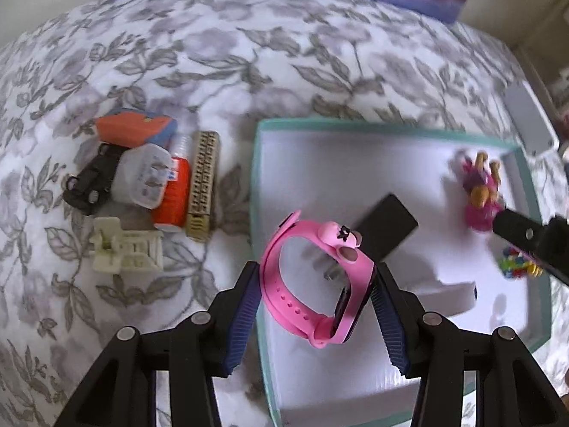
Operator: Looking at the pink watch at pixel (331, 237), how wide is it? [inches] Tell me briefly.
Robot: Around 2.0 in across.
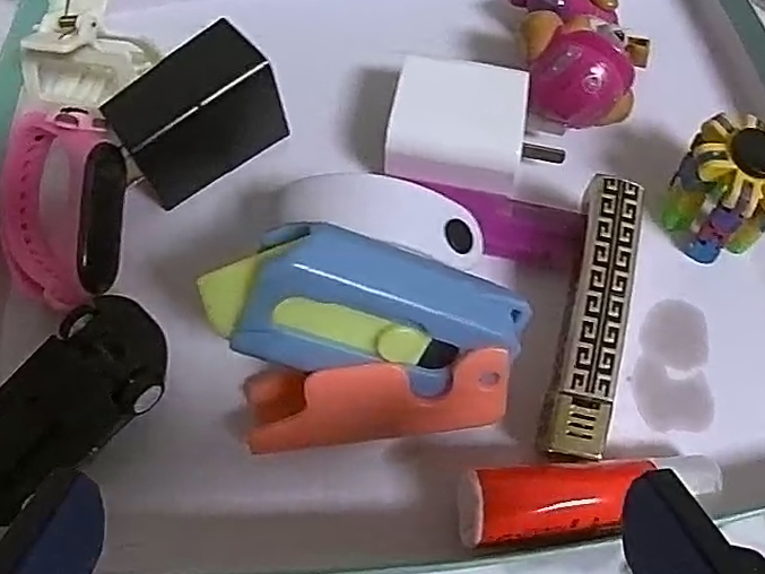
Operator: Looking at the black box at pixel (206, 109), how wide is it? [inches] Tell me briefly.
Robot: Around 2.0 in across.
